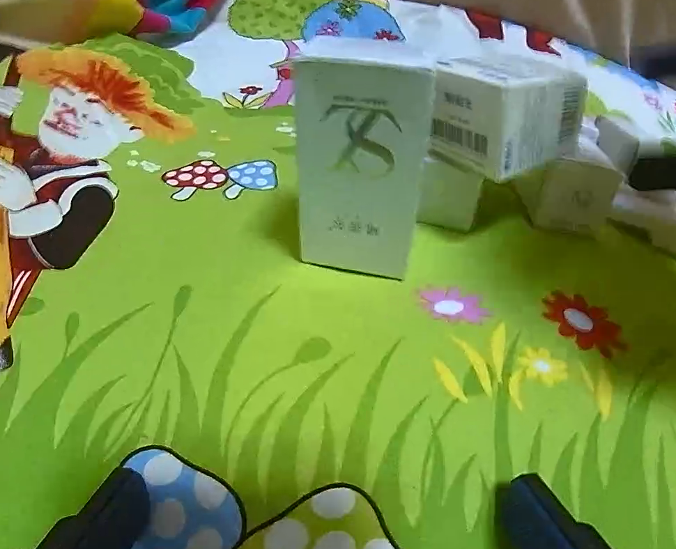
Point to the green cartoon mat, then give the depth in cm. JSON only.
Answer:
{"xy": [262, 355], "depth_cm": 14.0}

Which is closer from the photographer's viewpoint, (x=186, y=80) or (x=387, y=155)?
(x=387, y=155)

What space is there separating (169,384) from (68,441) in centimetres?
4.0

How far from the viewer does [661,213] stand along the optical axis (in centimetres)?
19.7

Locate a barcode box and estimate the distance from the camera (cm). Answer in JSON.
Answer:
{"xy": [507, 125], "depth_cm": 14.0}

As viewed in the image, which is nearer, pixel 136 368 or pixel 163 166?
pixel 136 368

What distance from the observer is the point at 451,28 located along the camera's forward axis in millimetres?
385

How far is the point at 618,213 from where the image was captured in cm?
20.9

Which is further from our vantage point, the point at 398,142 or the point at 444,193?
the point at 444,193

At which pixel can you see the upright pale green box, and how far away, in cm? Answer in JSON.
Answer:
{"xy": [358, 166], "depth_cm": 13.9}

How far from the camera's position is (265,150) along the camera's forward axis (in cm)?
25.0

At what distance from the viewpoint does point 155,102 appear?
27.3 cm

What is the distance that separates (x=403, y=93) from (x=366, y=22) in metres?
0.347

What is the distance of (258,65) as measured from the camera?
0.366 metres

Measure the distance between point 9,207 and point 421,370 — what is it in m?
0.194

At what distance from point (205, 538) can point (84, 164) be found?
0.656ft

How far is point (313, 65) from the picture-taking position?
4.66 inches

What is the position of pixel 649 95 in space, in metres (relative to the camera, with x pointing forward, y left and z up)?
(0.366, -0.350, 0.223)

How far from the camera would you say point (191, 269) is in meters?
0.171

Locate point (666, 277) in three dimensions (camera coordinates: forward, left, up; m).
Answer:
(0.187, -0.181, 0.007)
